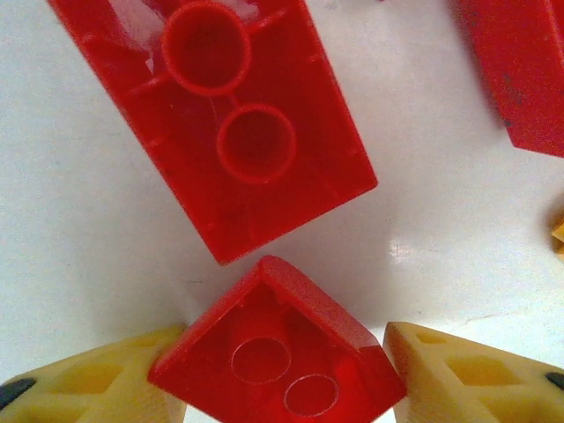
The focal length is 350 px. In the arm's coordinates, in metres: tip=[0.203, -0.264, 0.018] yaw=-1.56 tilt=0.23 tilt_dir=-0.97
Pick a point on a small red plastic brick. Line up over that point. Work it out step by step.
Small red plastic brick: pixel (277, 352)
Where the gripper would land: (288, 339)
Gap right in the image ≈ -0.006 m
Gap up in the image ≈ 0.011 m, after correcting for the viewing angle (in raw pixels, the point is below the landing spot)
Image right, in the arm's axes = (cos(yaw), sin(yaw)) = (cos(-1.56), sin(-1.56)) = (0.011, -1.000)
Image up, in the arm's axes = (-sin(yaw), cos(yaw)) = (1.000, 0.011)
Move = gap right · image right + gap up · image up = -0.006 · (0.011, -1.000) + 0.011 · (1.000, 0.011) = (0.011, 0.006) m
Target = tip + move = (0.203, -0.264) + (0.011, 0.006) = (0.214, -0.258) m
Distance to move = √(0.011² + 0.006²) = 0.013 m
Lined up before moving (within 0.02 m)? 0.013 < 0.02, so yes
